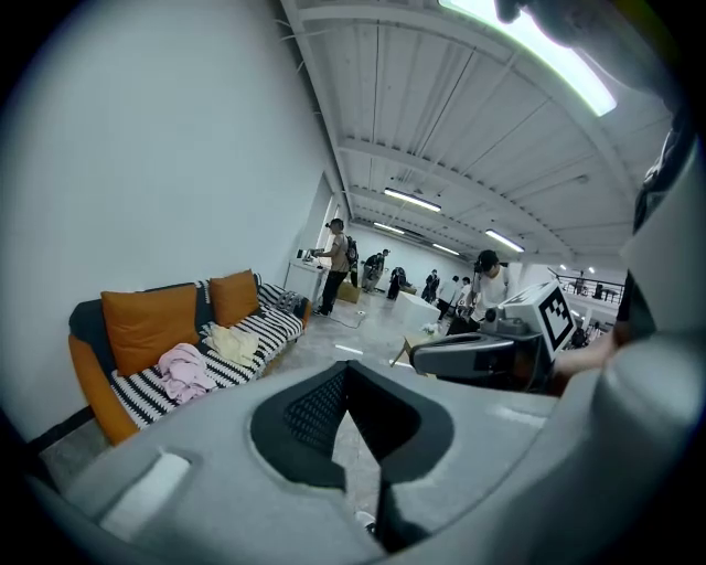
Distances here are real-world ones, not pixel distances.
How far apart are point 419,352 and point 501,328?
110 mm

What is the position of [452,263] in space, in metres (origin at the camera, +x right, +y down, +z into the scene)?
(3.133, -0.480, 4.546)

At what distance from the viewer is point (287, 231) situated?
2100 mm

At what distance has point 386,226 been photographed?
4.64 meters

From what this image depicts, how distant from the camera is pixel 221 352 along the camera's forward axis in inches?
30.14

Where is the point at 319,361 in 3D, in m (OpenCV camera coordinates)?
(-0.309, 0.868, 1.639)

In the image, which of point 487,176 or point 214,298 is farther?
point 487,176

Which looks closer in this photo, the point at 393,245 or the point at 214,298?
the point at 214,298

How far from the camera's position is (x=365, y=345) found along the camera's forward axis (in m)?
2.24

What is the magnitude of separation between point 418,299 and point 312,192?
3.42 meters

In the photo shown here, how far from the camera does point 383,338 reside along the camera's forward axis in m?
2.62

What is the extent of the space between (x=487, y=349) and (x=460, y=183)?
297.4cm

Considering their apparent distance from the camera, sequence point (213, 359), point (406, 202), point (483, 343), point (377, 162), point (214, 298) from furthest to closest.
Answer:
point (406, 202) → point (377, 162) → point (214, 298) → point (213, 359) → point (483, 343)

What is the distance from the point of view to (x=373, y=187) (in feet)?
12.30

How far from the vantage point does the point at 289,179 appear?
5.623 ft

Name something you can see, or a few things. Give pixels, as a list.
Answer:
- pink garment (184, 370)

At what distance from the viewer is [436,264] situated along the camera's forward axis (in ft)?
15.12

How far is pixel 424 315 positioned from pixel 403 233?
240.8 cm
